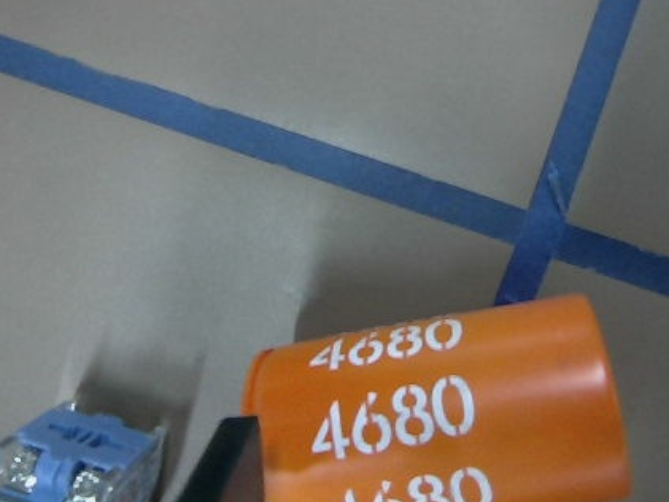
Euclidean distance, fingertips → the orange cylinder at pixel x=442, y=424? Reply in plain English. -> The gap from the gripper tips to the orange cylinder at pixel x=442, y=424 is around 1.2cm.
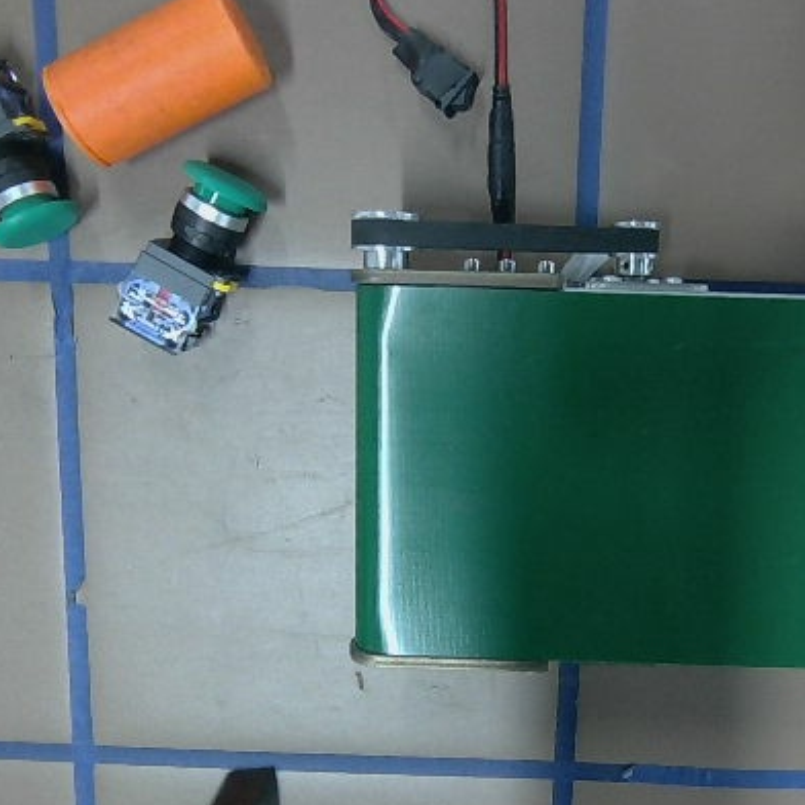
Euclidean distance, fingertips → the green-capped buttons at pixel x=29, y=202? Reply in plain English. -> The gap from the gripper tips to the green-capped buttons at pixel x=29, y=202 is around 35.3cm.
